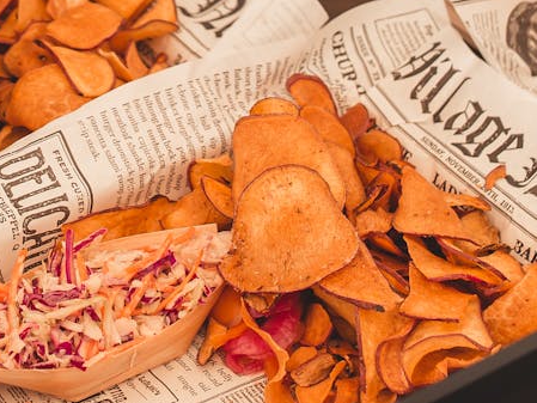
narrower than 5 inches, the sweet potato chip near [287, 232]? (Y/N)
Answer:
Y
